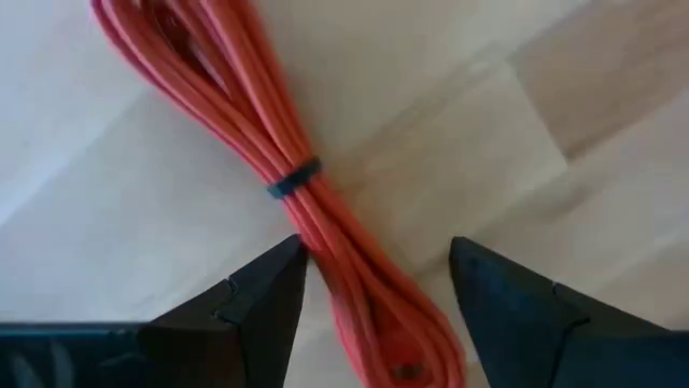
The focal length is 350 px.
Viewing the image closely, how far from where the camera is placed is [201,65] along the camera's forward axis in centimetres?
8.2

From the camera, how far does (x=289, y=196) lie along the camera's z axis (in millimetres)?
88

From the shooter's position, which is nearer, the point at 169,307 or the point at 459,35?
the point at 459,35

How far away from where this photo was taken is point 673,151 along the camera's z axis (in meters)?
0.096

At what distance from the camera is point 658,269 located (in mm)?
110

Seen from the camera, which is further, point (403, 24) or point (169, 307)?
point (169, 307)

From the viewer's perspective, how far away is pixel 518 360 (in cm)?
7.1

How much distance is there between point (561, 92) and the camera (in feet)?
0.294

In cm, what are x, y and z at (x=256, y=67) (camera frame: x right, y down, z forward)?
(-2.1, -3.0, 8.0)

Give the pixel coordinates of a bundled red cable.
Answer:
(311, 205)

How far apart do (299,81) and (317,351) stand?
0.281 feet

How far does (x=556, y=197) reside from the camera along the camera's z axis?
3.93 inches

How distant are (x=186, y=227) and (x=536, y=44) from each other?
4.11 inches

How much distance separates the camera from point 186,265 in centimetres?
10.3

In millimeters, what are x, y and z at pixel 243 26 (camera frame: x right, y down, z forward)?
(-24, -39, 80)

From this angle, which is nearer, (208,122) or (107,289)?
(208,122)

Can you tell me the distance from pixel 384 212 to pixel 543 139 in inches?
1.86

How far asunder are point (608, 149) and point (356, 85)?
7.2cm
